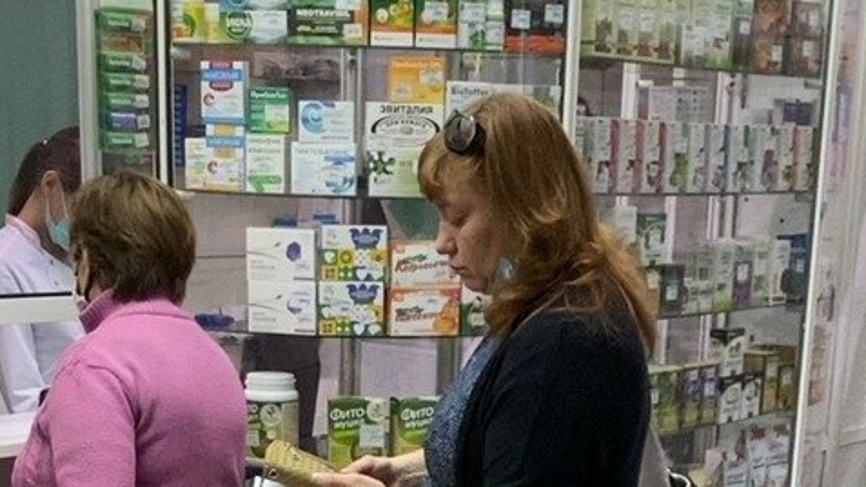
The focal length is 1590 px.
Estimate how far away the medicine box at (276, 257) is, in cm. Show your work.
Edge pixels: (245, 254), (316, 254)
True size ≈ 15.0 cm
Size in the image = 316 − 245 = 71 px
Depth = focal length × true size ÷ size in the image = 1590 × 15.0 ÷ 71 = 335.9 cm
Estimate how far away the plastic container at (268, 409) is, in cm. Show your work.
Edge pixels: (252, 372), (259, 456)
True size ≈ 17.9 cm
Size in the image = √((259 − 252)² + (456 − 372)²) = 84 px
Depth = focal length × true size ÷ size in the image = 1590 × 17.9 ÷ 84 = 338.8 cm
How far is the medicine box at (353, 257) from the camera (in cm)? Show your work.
Edge pixels: (317, 253), (389, 253)
True size ≈ 15.2 cm
Size in the image = 389 − 317 = 72 px
Depth = focal length × true size ÷ size in the image = 1590 × 15.2 ÷ 72 = 335.7 cm
